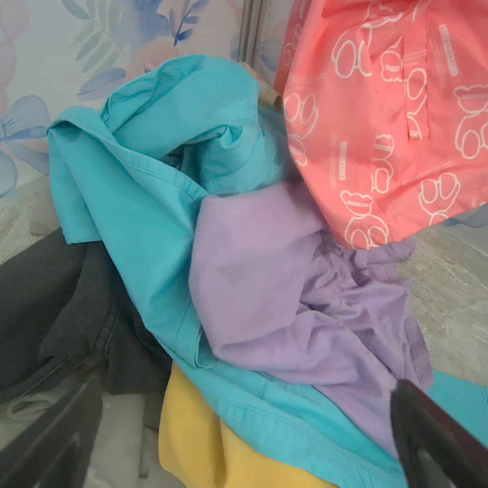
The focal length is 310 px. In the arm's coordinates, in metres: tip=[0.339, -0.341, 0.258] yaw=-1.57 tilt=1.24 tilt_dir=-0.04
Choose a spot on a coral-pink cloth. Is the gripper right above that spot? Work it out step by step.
Coral-pink cloth: at (408, 84)
Spot straight below the gripper: (210, 478)
Error right in the image ≈ 0.148 m
Error up in the image ≈ 0.241 m
Image right, in the arm's axes = (cos(yaw), sin(yaw)) = (cos(-1.57), sin(-1.57)) = (0.001, -1.000)
Image up, in the arm's axes = (-sin(yaw), cos(yaw)) = (1.000, 0.001)
Move = error right × image right + error up × image up = 0.148 × (0.001, -1.000) + 0.241 × (1.000, 0.001) = (0.241, -0.148) m
Goal = tip + move = (0.339, -0.341) + (0.241, -0.148) = (0.580, -0.489) m
Length of the move = √(0.241² + (-0.148)²) = 0.283 m
Lined up (within 0.02 m)? 0.283 ≥ 0.02, so no
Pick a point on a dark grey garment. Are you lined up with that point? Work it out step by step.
Dark grey garment: at (35, 330)
Spot straight below the gripper: (210, 478)
Error right in the image ≈ -0.172 m
Error up in the image ≈ 0.106 m
Image right, in the arm's axes = (cos(yaw), sin(yaw)) = (cos(-1.57), sin(-1.57)) = (0.001, -1.000)
Image up, in the arm's axes = (-sin(yaw), cos(yaw)) = (1.000, 0.001)
Move = error right × image right + error up × image up = -0.172 × (0.001, -1.000) + 0.106 × (1.000, 0.001) = (0.106, 0.172) m
Goal = tip + move = (0.339, -0.341) + (0.106, 0.172) = (0.445, -0.169) m
Length of the move = √(0.106² + 0.172²) = 0.202 m
Lined up (within 0.02 m)? 0.202 ≥ 0.02, so no
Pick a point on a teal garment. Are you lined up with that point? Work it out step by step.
Teal garment: at (179, 141)
Spot straight below the gripper: (210, 478)
Error right in the image ≈ -0.049 m
Error up in the image ≈ 0.207 m
Image right, in the arm's axes = (cos(yaw), sin(yaw)) = (cos(-1.57), sin(-1.57)) = (0.001, -1.000)
Image up, in the arm's axes = (-sin(yaw), cos(yaw)) = (1.000, 0.001)
Move = error right × image right + error up × image up = -0.049 × (0.001, -1.000) + 0.207 × (1.000, 0.001) = (0.207, 0.049) m
Goal = tip + move = (0.339, -0.341) + (0.207, 0.049) = (0.546, -0.292) m
Length of the move = √(0.207² + 0.049²) = 0.213 m
Lined up (within 0.02 m)? 0.213 ≥ 0.02, so no
